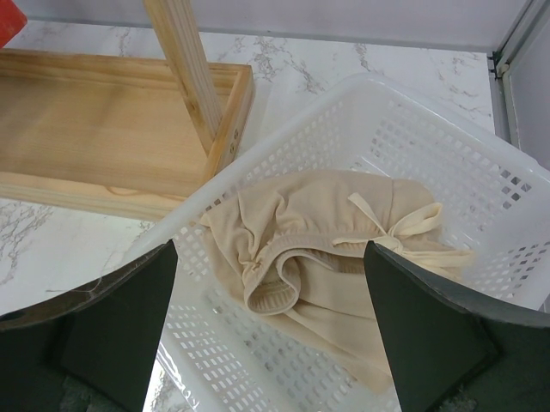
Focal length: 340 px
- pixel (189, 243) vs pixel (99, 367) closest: pixel (99, 367)
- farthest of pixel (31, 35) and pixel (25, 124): pixel (31, 35)
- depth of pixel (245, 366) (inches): 12.9
